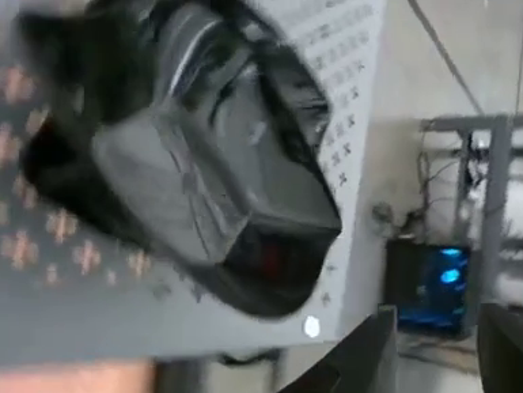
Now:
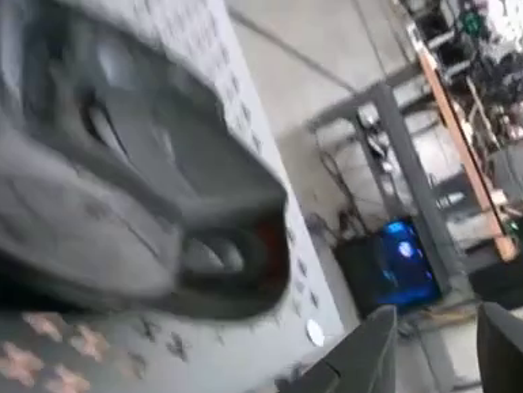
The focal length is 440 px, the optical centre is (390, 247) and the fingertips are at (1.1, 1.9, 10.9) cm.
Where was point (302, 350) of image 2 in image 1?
[295, 339]
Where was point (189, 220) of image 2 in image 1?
[254, 217]
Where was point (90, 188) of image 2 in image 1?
[190, 162]
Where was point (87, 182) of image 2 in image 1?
[190, 158]
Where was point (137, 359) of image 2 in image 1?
[164, 288]
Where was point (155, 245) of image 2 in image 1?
[222, 224]
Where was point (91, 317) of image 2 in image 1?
[146, 250]
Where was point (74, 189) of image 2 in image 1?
[179, 161]
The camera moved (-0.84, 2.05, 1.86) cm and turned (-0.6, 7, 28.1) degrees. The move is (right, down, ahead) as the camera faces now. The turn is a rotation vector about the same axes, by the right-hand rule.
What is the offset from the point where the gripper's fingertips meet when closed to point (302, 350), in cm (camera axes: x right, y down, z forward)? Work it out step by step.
Match in image 1: (295, 339)
Lens distortion: small
With the camera's turn undone = (295, 339) rotated by (0.6, -7, -28.1) degrees = (295, 385)
Disparity in y = 385 - 350 = 35 px
Pixels from centre = 385 - 247 = 138 px
Depth = (focal length × move down - pixels from centre × move ahead) / disparity = (440 × 2.05 - 138 × 1.86) / 35 = (902 - 256.68) / 35 = 645.32 / 35 = 18.4 cm
Right of the camera = (x - centre x) × depth / focal length = (302 - 390) × 18.4 / 440 = -3.7 cm
Down from the camera = (y - centre y) × depth / focal length = (350 - 247) × 18.4 / 440 = 4.3 cm
Offset = (right, down, depth) - fingertips = (-3.7, 4.3, 18.4) - (1.1, 1.9, 10.9) = (-4.8, 2.4, 7.5) cm
Between the fingers? no
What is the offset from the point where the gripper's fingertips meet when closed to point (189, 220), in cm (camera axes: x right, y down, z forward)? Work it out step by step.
Match in image 1: (254, 217)
Lens distortion: small
With the camera's turn undone = (254, 217) rotated by (0.6, -7, -28.1) degrees = (195, 295)
Disparity in y = 295 - 220 = 75 px
Pixels from centre = 295 - 247 = 48 px
Depth = (focal length × move down - pixels from centre × move ahead) / disparity = (440 × 2.05 - 48 × 1.86) / 75 = (902 - 89.28) / 75 = 812.72 / 75 = 10.8 cm
Right of the camera = (x - centre x) × depth / focal length = (189 - 390) × 10.8 / 440 = -4.9 cm
Down from the camera = (y - centre y) × depth / focal length = (220 - 247) × 10.8 / 440 = -0.7 cm
Offset = (right, down, depth) - fingertips = (-4.9, -0.7, 10.8) - (1.1, 1.9, 10.9) = (-6.0, -2.6, -0.1) cm
Between the fingers? no
